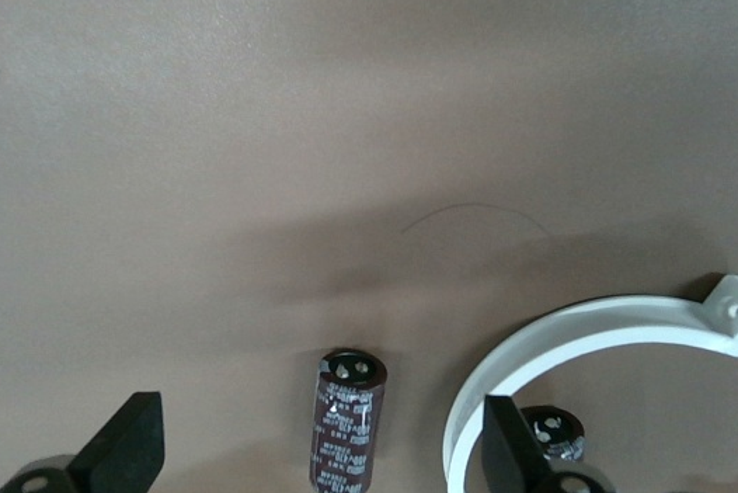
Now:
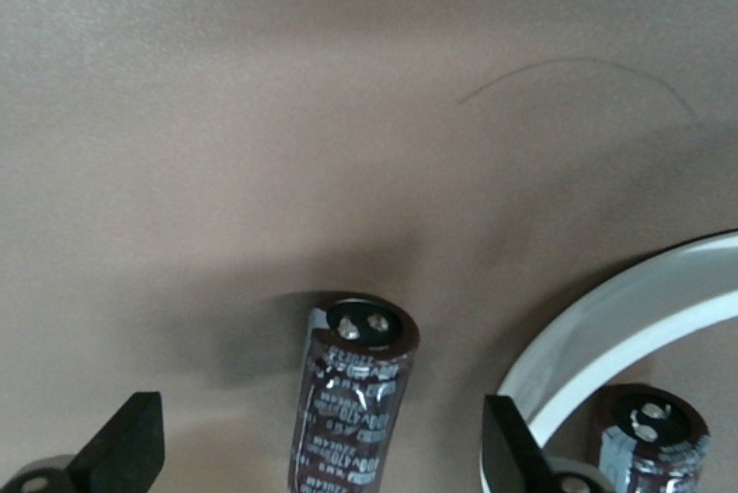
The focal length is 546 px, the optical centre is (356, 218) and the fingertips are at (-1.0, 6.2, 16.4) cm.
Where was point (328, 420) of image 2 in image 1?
[331, 430]
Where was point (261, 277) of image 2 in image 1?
[287, 341]
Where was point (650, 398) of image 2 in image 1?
[550, 414]
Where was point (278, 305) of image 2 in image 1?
[299, 359]
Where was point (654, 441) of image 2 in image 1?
[547, 442]
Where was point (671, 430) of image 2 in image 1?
[560, 434]
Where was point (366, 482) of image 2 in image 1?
[359, 473]
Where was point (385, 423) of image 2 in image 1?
[367, 431]
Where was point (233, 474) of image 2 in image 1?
[272, 478]
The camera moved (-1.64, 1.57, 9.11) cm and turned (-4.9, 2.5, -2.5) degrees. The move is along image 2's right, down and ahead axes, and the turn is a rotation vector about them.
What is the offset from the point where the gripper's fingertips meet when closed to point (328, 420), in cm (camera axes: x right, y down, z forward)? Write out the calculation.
Match in image 1: (331, 430)
Lens distortion: small
With the camera's turn undone = (331, 430) rotated by (4.9, -2.5, 2.5) degrees = (300, 377)
Shift in y = 377 - 420 = -43 px
Pixels from centre = 377 - 218 = 159 px
Depth = (focal length · move down - pixels from centre · move ahead) / shift = (546 · 1.57 - 159 · 9.11) / (-43) = (857.22 - 1448.49) / (-43) = -591.27 / (-43) = 13.8 cm
Right of the camera = (x - centre x) · depth / focal length = (328 - 356) · 13.8 / 546 = -0.7 cm
Down from the camera = (y - centre y) · depth / focal length = (420 - 218) · 13.8 / 546 = 5.1 cm
From the fingertips = (right, down, depth) - fingertips = (-0.7, 5.1, 13.8) - (-1.0, 6.2, 16.4) = (0.3, -1.1, -2.6) cm
Between the fingers? maybe
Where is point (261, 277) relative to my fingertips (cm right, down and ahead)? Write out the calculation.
Match in image 1: (287, 341)
Lens distortion: small
With the camera's turn undone = (287, 341) rotated by (4.9, -2.5, 2.5) degrees = (260, 290)
Shift in y = 290 - 277 = 13 px
Pixels from centre = 290 - 218 = 72 px
Depth = (focal length · move down - pixels from centre · move ahead) / shift = (546 · 1.57 - 72 · 9.11) / 13 = (857.22 - 655.92) / 13 = 201.3 / 13 = 15.5 cm
Right of the camera = (x - centre x) · depth / focal length = (261 - 356) · 15.5 / 546 = -2.7 cm
Down from the camera = (y - centre y) · depth / focal length = (277 - 218) · 15.5 / 546 = 1.7 cm
From the fingertips = (right, down, depth) - fingertips = (-2.7, 1.7, 15.5) - (-1.0, 6.2, 16.4) = (-1.7, -4.5, -0.9) cm
Between the fingers? no
